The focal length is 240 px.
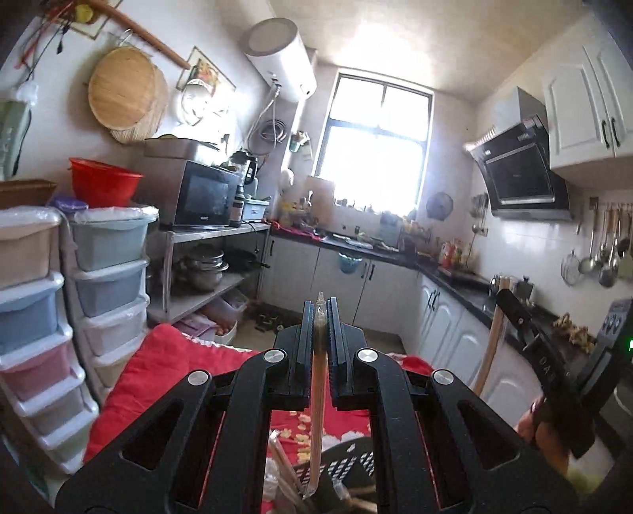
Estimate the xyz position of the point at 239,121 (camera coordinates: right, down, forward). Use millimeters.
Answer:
(-592, -1018, 1634)

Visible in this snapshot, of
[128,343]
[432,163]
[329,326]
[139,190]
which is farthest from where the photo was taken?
[432,163]

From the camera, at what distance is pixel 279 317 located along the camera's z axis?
196.0 cm

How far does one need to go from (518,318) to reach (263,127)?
2192mm

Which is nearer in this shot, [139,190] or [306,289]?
[139,190]

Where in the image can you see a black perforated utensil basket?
(348,466)

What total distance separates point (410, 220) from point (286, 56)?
183.9 centimetres

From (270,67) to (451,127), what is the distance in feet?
6.499

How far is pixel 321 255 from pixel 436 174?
149.4cm

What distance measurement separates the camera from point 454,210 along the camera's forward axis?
219.1cm

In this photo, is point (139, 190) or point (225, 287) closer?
point (139, 190)

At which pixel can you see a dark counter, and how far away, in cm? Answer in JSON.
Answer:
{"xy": [454, 276], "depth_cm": 136.8}

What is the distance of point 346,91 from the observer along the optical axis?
235.4 cm

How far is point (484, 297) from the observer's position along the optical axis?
1.110 m

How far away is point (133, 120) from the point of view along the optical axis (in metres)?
0.695

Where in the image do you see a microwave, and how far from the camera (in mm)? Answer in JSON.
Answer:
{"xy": [201, 194], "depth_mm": 916}

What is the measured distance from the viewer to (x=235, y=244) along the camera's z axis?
6.536 feet

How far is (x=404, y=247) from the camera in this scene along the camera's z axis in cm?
223.7

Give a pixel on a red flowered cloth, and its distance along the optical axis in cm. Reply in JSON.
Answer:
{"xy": [166, 367], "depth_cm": 41.1}

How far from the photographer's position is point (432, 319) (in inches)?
53.80

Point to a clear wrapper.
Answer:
[317, 395]

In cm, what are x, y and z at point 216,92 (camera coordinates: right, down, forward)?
(-64.3, -103.0, 123.2)
